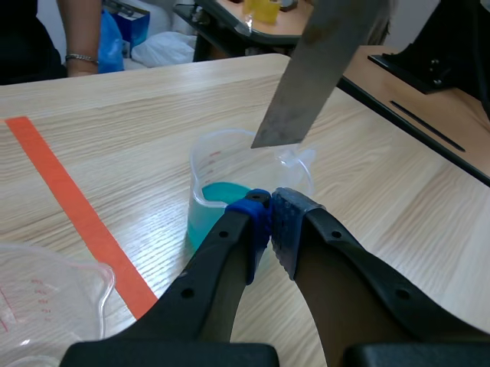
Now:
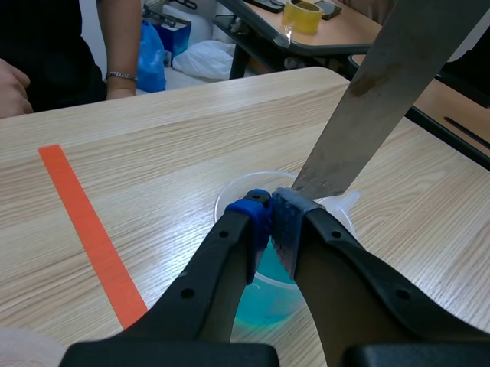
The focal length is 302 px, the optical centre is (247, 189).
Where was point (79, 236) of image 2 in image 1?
[56, 198]
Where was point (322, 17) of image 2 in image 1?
[281, 8]
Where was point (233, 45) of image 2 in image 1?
[194, 37]
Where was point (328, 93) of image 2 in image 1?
hidden
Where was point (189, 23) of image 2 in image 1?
[147, 13]
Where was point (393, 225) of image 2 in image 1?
[347, 188]
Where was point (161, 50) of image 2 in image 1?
[119, 40]
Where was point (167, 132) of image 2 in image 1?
[136, 107]
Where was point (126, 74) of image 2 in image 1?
[88, 57]
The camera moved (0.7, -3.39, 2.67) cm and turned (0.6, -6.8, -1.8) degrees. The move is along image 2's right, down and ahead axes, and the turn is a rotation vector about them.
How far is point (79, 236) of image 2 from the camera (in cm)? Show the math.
Same point in image 1: (56, 198)
Lens distortion: small
Without the rotation = (56, 198) rotated by (-0.6, 6.8, 1.8) degrees = (103, 195)
Parallax in y = 195 - 236 = -41 px
Pixels from centre = 195 - 189 = 6 px
Depth = (focal length * move down - pixels from centre * move ahead) / parallax = (302 * (-3.39) - 6 * 2.67) / (-41) = (-1023.78 - 16.02) / (-41) = -1039.8 / (-41) = 25.4 cm
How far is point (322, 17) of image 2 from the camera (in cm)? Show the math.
Same point in image 1: (281, 8)
Lens distortion: small
Without the rotation = (281, 8) rotated by (-0.6, 6.8, 1.8) degrees = (323, 10)
Parallax in y = 10 - 17 = -7 px, too small to triangulate
Depth by eye ~ 90.4 cm
